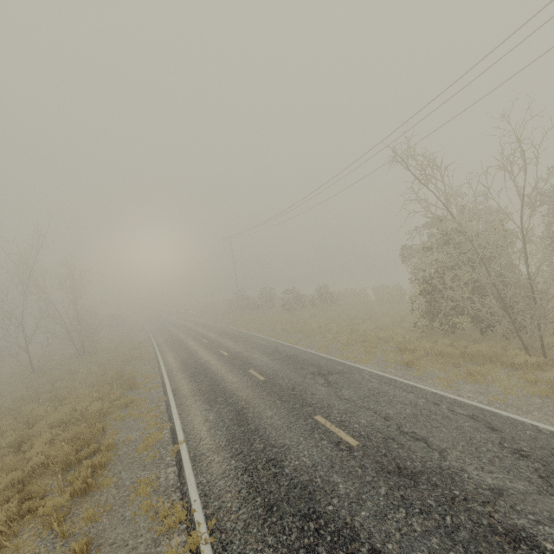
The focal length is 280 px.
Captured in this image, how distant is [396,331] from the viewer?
15383 mm

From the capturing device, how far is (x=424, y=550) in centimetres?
399

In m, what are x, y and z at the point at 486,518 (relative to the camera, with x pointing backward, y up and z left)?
(-4.28, -3.73, -3.23)

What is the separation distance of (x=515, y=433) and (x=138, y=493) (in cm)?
874

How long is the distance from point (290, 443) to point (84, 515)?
4.80 meters

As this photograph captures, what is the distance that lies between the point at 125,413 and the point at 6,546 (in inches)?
227

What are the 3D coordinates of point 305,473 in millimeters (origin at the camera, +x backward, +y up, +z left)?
(-5957, -4216, -605)

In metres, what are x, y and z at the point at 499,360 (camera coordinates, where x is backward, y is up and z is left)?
(-10.11, -3.05, -8.10)

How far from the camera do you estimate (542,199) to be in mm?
13172

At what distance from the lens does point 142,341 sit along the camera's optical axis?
95.4 ft

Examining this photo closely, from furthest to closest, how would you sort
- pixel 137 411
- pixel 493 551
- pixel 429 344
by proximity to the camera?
pixel 429 344 > pixel 137 411 > pixel 493 551

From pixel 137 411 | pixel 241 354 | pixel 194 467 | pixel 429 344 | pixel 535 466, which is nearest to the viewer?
pixel 535 466

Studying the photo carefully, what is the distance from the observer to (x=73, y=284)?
2545cm

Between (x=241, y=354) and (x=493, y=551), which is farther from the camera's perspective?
(x=241, y=354)

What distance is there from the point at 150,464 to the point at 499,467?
8.29 m

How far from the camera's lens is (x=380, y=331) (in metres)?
16.9

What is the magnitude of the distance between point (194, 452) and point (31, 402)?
1319cm

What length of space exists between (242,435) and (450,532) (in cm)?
521

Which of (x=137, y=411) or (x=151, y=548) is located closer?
(x=151, y=548)

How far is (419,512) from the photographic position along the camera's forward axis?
15.0 ft

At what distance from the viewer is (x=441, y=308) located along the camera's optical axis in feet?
41.7

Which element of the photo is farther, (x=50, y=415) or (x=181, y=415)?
(x=50, y=415)

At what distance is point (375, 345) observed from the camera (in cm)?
1427
